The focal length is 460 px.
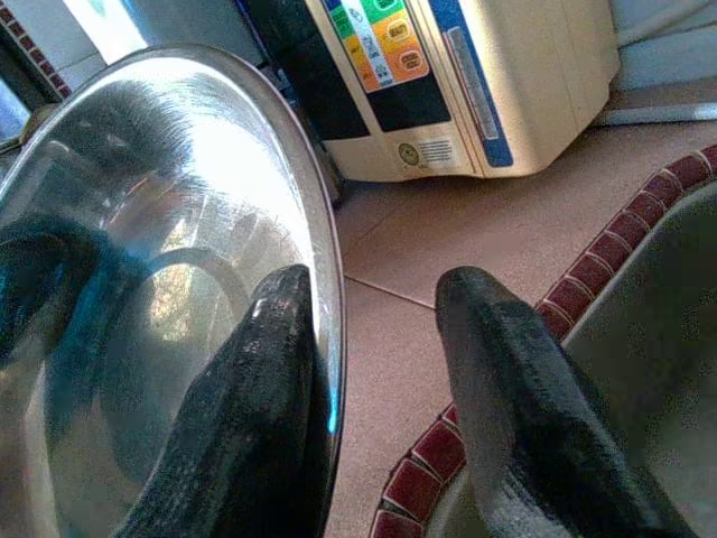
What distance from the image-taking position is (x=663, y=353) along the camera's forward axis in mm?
252

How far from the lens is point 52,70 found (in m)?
0.690

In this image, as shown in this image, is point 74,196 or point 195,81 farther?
point 74,196

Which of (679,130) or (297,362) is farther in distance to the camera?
(679,130)

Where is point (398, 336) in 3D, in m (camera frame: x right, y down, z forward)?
(0.024, 0.041, 0.245)

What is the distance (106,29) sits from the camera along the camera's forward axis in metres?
0.390

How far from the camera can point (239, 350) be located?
0.220 feet

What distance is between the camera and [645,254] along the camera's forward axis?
0.765 ft

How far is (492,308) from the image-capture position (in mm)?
77

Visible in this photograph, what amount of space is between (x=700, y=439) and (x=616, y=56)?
10.46 inches

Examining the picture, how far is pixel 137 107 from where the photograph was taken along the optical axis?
0.145 m

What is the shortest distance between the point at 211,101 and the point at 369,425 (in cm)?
15.1

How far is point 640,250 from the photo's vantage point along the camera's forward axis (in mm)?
232

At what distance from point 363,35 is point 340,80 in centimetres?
4.9

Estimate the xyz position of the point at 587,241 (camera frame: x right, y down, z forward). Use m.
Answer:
(0.123, -0.011, 0.235)

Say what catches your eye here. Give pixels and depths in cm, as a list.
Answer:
- bowl [146,224]: 16.7 cm

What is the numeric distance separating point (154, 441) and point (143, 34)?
1.107 feet

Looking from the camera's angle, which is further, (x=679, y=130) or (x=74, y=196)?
(x=679, y=130)
